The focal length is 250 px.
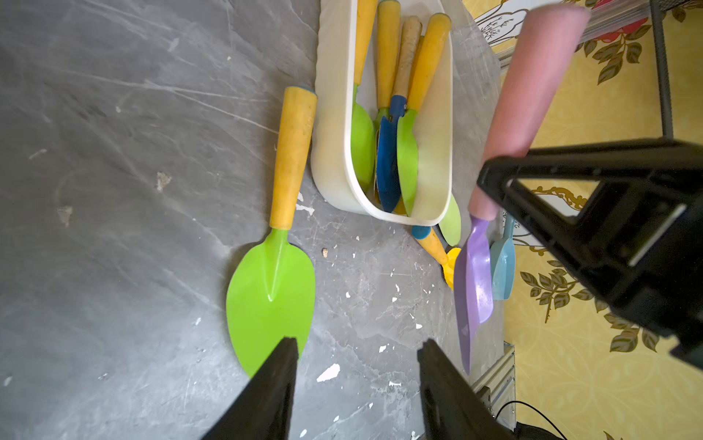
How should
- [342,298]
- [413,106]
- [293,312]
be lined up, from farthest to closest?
[413,106]
[342,298]
[293,312]

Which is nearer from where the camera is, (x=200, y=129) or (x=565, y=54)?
(x=565, y=54)

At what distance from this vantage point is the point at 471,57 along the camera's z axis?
52.7 centimetres

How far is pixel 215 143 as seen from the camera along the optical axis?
0.172 meters

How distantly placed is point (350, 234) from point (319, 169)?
3.17 inches

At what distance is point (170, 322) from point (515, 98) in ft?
0.752

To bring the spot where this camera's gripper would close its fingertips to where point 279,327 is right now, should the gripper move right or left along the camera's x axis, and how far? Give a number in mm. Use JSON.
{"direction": "left", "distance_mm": 57}

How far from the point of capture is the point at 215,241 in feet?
0.558

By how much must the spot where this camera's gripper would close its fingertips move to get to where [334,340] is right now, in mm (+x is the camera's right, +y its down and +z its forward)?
(-16, 64, 143)

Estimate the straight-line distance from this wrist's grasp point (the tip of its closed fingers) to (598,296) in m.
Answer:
0.117

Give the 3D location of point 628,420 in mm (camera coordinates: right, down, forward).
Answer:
(570, 398, 503)

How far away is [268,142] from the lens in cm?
19.9

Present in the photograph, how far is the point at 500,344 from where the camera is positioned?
0.585m

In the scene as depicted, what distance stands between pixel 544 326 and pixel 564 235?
66.2 centimetres

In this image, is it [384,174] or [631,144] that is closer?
[631,144]

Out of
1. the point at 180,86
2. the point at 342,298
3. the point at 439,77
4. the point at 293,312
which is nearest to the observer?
the point at 180,86

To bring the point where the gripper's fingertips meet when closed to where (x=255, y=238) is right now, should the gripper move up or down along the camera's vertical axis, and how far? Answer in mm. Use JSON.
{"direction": "up", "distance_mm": 33}

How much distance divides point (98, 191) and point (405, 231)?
0.287 m

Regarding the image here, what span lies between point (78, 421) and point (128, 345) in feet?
0.113

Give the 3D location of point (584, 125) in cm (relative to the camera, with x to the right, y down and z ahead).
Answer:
(55.8, -19.6, 58.5)

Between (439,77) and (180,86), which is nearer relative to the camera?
(180,86)

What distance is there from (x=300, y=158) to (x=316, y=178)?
3.1 centimetres

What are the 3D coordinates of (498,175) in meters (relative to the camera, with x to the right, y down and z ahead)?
(0.079, -0.019, 0.131)

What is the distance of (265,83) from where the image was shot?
199 mm

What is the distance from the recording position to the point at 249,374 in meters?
0.180

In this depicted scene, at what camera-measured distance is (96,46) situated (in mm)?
133

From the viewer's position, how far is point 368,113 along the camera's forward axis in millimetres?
281
